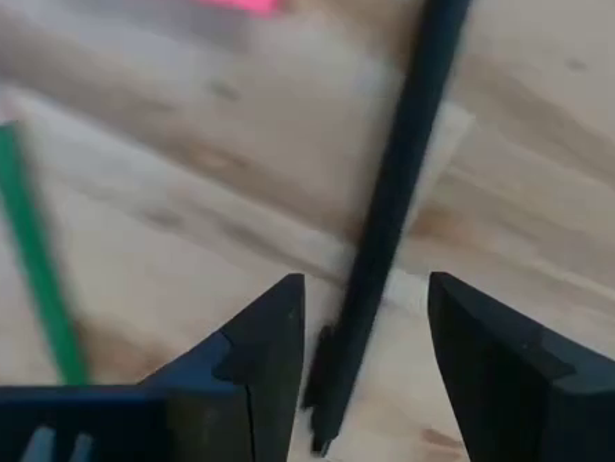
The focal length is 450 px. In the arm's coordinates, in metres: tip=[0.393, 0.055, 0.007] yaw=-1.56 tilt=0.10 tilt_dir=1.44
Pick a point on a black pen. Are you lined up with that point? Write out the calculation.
Black pen: pixel (397, 173)
Spot straight below the gripper: (374, 270)
Error right in the image ~ 0.004 m
Error up in the image ~ 0.027 m
Image right, in the arm's axes = (cos(yaw), sin(yaw)) = (cos(-1.56), sin(-1.56)) = (0.011, -1.000)
Image up, in the arm's axes = (-sin(yaw), cos(yaw)) = (1.000, 0.011)
Move = error right * image right + error up * image up = 0.004 * (0.011, -1.000) + 0.027 * (1.000, 0.011) = (0.027, -0.004) m
Goal = tip + move = (0.393, 0.055) + (0.027, -0.004) = (0.420, 0.051) m
Length of the move = sqrt(0.027**2 + (-0.004)**2) = 0.027 m
Lined up (within 0.02 m)? 0.027 >= 0.02, so no
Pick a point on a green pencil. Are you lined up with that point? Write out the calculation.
Green pencil: pixel (29, 242)
Spot straight below the gripper: (374, 270)
Error right in the image ~ -0.094 m
Error up in the image ~ 0.006 m
Image right, in the arm's axes = (cos(yaw), sin(yaw)) = (cos(-1.56), sin(-1.56)) = (0.011, -1.000)
Image up, in the arm's axes = (-sin(yaw), cos(yaw)) = (1.000, 0.011)
Move = error right * image right + error up * image up = -0.094 * (0.011, -1.000) + 0.006 * (1.000, 0.011) = (0.005, 0.094) m
Goal = tip + move = (0.393, 0.055) + (0.005, 0.094) = (0.398, 0.149) m
Length of the move = sqrt(0.005**2 + 0.094**2) = 0.094 m
Lined up (within 0.02 m)? 0.094 >= 0.02, so no
